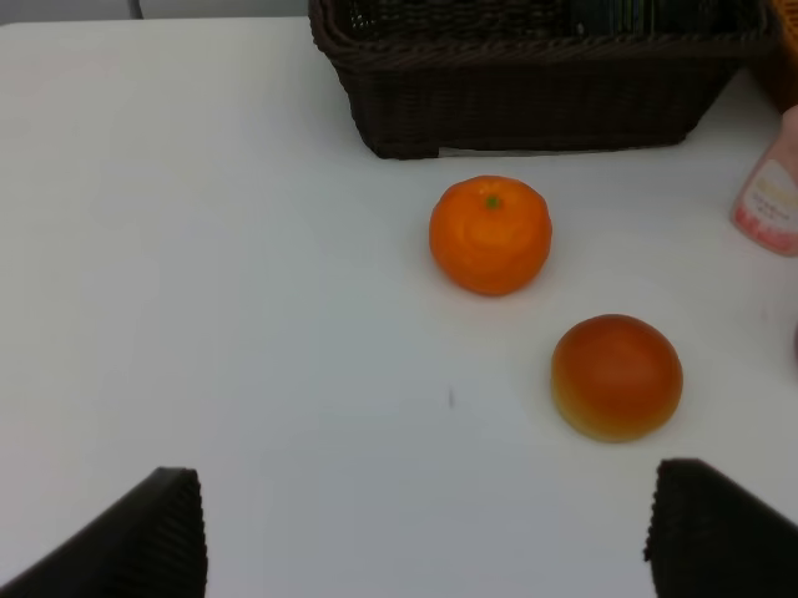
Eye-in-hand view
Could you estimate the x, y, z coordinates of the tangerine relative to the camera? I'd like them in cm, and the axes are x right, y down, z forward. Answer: (4.7, -3.8, 41.2)
